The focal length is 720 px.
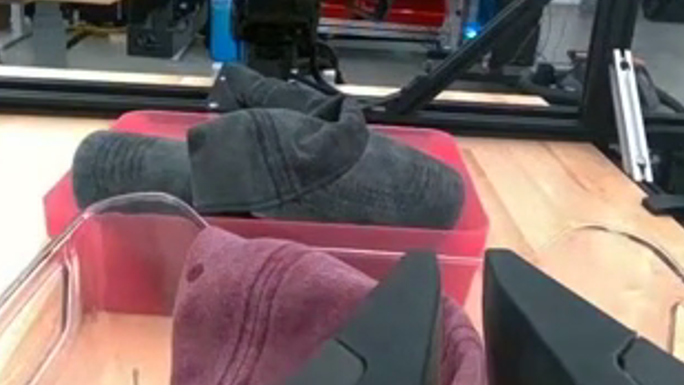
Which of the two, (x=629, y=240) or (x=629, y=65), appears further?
(x=629, y=65)

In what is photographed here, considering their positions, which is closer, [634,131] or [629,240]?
[629,240]

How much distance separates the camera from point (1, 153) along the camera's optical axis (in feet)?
2.132

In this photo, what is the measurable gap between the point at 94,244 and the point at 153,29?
6.413 feet

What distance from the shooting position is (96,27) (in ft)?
8.510

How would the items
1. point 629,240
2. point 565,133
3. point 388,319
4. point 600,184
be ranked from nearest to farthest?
1. point 388,319
2. point 629,240
3. point 600,184
4. point 565,133

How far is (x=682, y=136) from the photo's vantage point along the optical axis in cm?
80.2

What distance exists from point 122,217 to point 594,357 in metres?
0.378

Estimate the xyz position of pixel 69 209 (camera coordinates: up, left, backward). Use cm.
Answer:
(-0.9, 15.8, -43.3)

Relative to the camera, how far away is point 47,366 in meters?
0.392

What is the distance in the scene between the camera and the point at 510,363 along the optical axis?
8.5 cm

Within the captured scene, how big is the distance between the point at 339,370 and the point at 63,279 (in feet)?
1.297

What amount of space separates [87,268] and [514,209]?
35.7 cm

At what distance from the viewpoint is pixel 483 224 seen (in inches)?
17.59

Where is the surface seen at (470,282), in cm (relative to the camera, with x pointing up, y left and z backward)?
(-5.5, -8.0, -44.1)

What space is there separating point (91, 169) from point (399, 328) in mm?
399

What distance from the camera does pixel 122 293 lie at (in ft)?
1.425

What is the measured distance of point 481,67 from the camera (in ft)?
3.275

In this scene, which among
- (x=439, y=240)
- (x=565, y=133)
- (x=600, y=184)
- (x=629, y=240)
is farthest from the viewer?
(x=565, y=133)

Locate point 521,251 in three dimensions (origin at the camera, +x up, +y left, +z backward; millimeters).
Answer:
(-45, -139, -546)

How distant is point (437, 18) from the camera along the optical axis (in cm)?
379.2

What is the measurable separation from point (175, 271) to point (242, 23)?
13.64 inches
